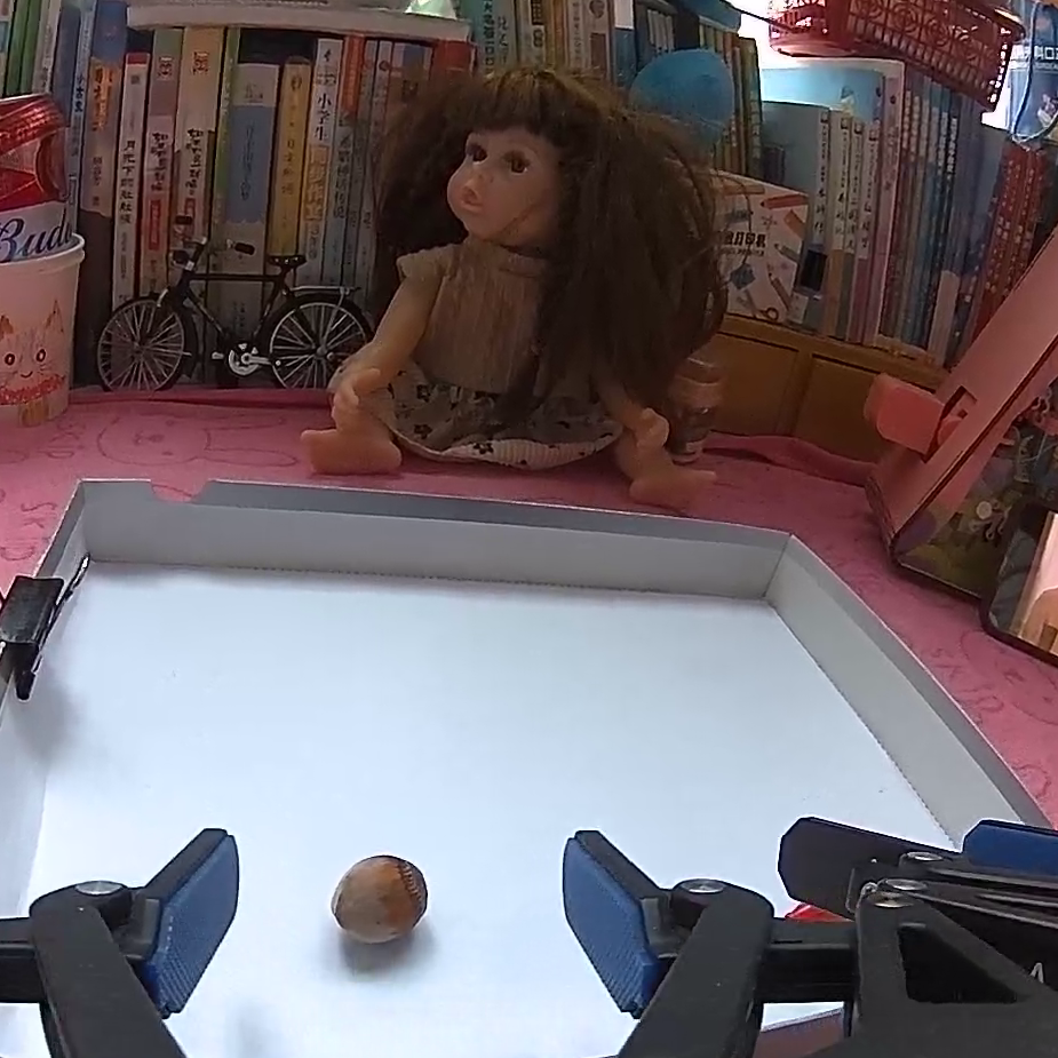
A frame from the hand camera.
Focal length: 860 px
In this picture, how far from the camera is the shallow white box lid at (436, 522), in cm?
32.3 centimeters
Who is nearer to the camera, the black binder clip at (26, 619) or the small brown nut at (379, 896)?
The small brown nut
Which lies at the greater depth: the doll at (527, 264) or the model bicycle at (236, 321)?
The model bicycle
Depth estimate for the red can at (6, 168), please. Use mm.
339 millimeters
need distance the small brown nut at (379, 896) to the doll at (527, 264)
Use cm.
34.3 centimeters
